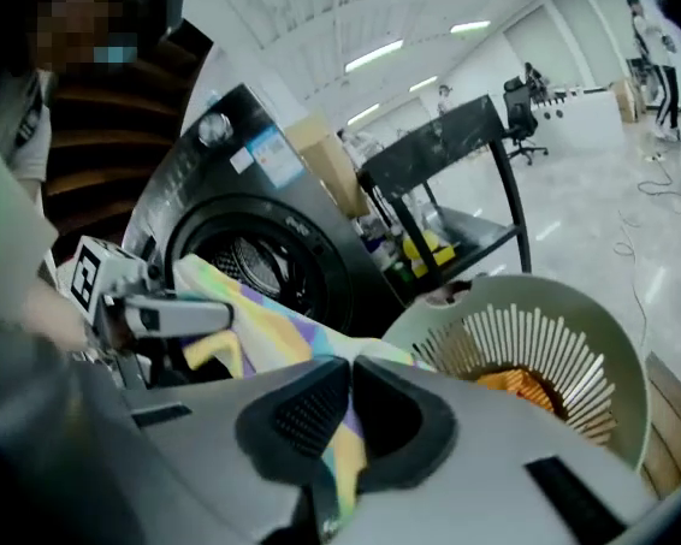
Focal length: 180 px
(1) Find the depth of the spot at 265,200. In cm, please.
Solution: I'd estimate 32.9 cm.
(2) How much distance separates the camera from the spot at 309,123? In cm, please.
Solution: 77.1 cm or so.
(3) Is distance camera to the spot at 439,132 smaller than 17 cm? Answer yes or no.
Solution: No.
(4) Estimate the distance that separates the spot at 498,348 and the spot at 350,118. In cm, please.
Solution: approx 608.1 cm
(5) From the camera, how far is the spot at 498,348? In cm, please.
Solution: Around 28.2 cm.
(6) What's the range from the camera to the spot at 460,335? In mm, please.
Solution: The camera is 306 mm from the spot at 460,335.
